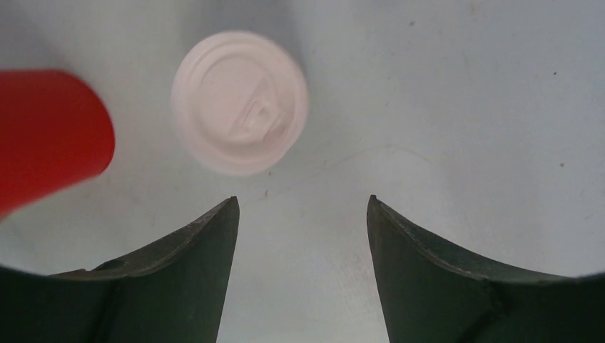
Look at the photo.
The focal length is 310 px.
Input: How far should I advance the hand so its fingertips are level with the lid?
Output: Roughly 99 mm.
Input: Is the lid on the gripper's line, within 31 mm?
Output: No.
